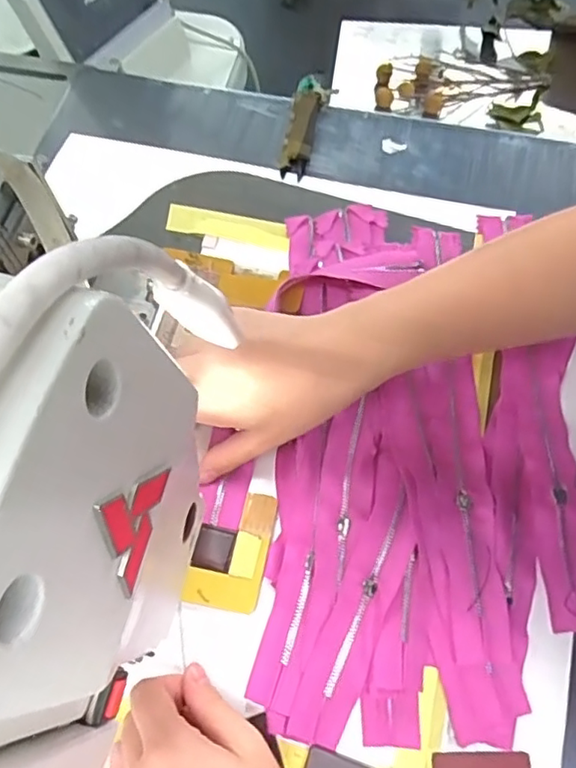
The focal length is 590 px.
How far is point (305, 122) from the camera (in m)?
0.472
